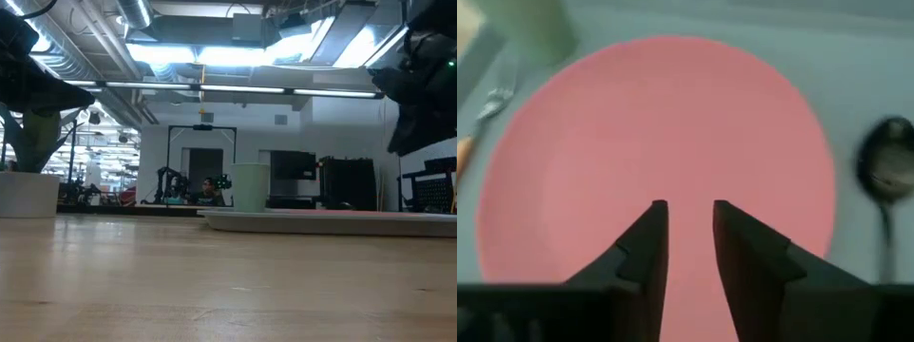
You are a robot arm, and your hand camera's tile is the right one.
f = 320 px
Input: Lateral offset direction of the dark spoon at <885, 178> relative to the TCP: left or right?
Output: right
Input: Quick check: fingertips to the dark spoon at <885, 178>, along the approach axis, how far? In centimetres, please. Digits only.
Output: 7.9
